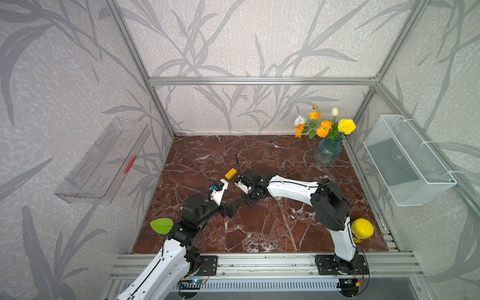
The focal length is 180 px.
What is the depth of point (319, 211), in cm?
51.0
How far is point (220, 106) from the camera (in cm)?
110.5
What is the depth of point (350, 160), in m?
1.108
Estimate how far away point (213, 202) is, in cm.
68.3
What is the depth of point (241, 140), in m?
1.208
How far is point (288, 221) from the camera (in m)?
0.870
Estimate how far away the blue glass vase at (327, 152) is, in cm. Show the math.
Physical span ≈ 12.7 cm
Opposite edges: (315, 150), (339, 153)
Span in the image = √((339 - 315)² + (153 - 150)²) = 24 px
Distance = focal length × physical span / span in the image = 180 × 12.7 / 24 = 95.2 cm
